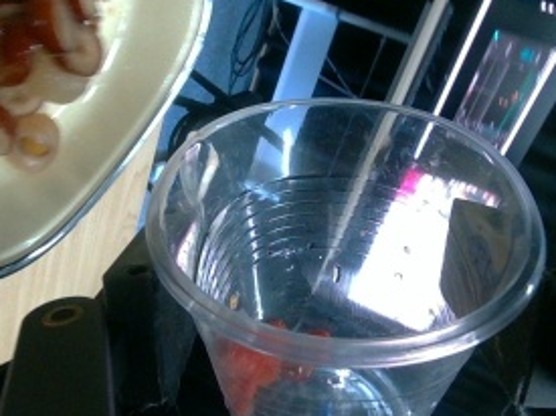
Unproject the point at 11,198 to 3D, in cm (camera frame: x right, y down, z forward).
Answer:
(-8.5, -0.3, 14.0)

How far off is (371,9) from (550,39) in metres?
0.647

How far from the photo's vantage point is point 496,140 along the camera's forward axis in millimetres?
1686

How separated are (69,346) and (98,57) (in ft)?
0.277

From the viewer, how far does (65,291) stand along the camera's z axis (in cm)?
39.2

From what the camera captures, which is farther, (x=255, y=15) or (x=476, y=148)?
(x=255, y=15)

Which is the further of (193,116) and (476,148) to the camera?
(193,116)

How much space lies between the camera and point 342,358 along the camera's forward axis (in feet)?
0.196

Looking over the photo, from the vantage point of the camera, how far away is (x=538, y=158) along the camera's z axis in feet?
6.824

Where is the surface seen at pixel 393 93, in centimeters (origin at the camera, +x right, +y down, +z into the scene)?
(34.2, -33.9, 130.2)

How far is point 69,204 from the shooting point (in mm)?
151

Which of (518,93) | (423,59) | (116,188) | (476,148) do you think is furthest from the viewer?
(518,93)

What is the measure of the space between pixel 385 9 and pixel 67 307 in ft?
5.919

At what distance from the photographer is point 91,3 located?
113 millimetres

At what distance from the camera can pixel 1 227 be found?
5.33 inches

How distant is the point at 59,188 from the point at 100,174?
0.048ft

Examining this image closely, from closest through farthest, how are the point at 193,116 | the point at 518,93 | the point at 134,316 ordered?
1. the point at 134,316
2. the point at 193,116
3. the point at 518,93

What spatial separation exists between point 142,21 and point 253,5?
6.057 feet

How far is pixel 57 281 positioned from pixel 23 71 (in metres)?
0.310

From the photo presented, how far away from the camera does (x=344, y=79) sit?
1.903 metres

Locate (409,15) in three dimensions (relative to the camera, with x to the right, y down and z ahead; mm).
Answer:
(485, -712, 1615)

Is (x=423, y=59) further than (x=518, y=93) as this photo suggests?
No

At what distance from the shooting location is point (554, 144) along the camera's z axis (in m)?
2.039
